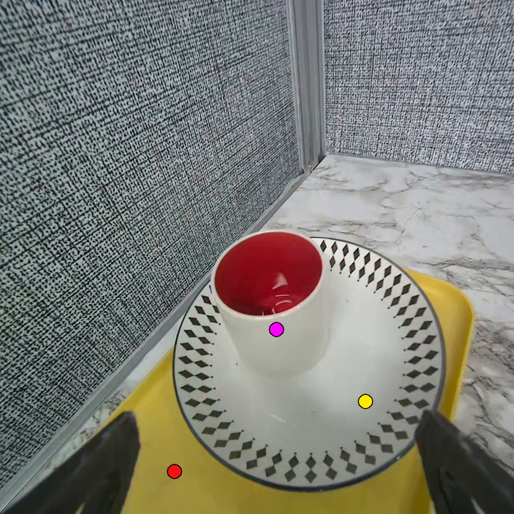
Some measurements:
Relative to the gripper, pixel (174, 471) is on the left.
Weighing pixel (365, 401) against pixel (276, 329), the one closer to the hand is pixel (276, 329).
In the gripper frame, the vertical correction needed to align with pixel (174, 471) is 12.4 cm down.
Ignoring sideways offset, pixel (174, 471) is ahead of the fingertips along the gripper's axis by 5.4 cm.
